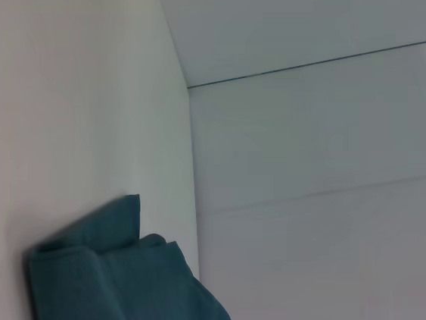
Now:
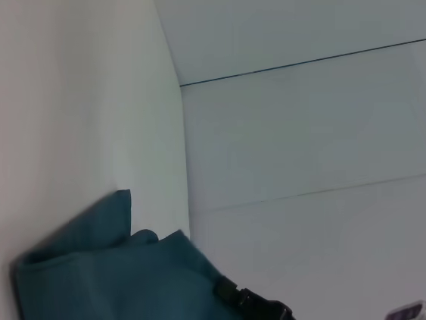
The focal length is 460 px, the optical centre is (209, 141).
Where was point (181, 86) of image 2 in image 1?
[188, 88]
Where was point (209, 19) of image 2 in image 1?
[218, 21]
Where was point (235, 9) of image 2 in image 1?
[243, 11]
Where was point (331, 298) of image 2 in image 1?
[338, 298]
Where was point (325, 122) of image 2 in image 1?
[333, 123]
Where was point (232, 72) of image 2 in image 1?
[240, 73]
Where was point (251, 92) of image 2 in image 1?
[259, 94]
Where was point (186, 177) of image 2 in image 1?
[194, 178]
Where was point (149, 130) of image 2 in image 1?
[157, 130]
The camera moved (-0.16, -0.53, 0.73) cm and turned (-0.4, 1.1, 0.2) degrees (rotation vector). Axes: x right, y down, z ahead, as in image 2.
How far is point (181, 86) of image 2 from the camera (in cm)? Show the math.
Same point in image 1: (188, 88)
Lens distortion: small
With the camera's turn undone = (188, 88) rotated by (0.4, -1.1, -0.2) degrees = (179, 85)
Disparity in x = 179 - 181 = -2 px, too small to triangulate
Estimated depth ≈ 120.7 cm
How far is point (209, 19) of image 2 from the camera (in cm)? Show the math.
Same point in image 1: (218, 21)
Lens distortion: small
With the camera's turn undone = (218, 21) rotated by (0.4, -1.1, -0.2) degrees = (209, 18)
Disparity in y = 18 - 19 = -1 px, too small to triangulate
Estimated depth ≈ 105.0 cm
